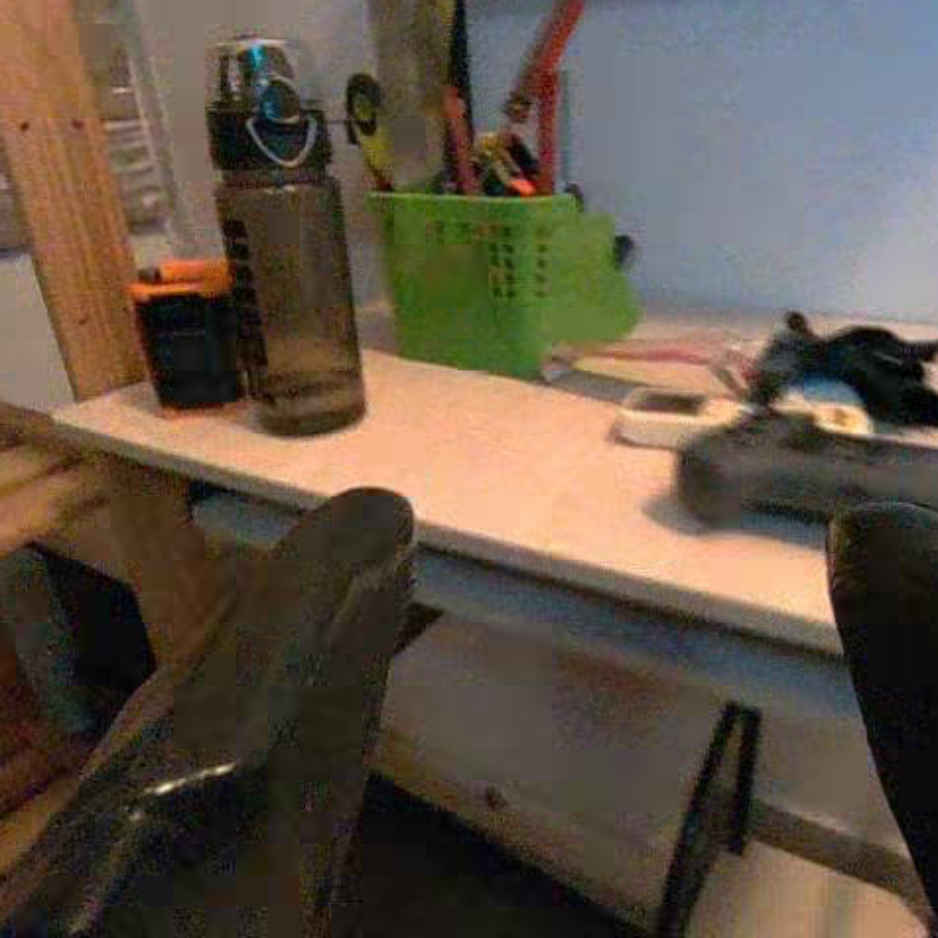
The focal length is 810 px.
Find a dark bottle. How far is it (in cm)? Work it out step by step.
Location: (286, 251)
Opposite edges: (255, 37), (312, 435)
Apparent span = sqrt((312 - 255)^2 + (435 - 37)^2) = 402 px
True span ≈ 22.7 cm
Distance = focal length * true span / apparent span = 810 * 22.7 / 402 = 45.7 cm
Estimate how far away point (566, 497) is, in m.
0.417
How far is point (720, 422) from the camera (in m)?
0.451
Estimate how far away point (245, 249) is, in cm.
46.5
